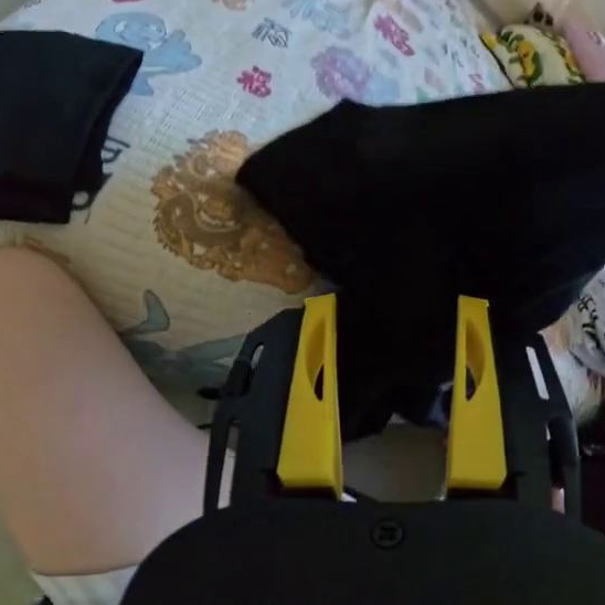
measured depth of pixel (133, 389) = 25.4 cm
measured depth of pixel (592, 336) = 63.9 cm
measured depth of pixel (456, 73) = 73.4 cm
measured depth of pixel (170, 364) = 34.8 cm
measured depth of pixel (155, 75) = 34.0 cm
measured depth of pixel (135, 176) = 30.6 cm
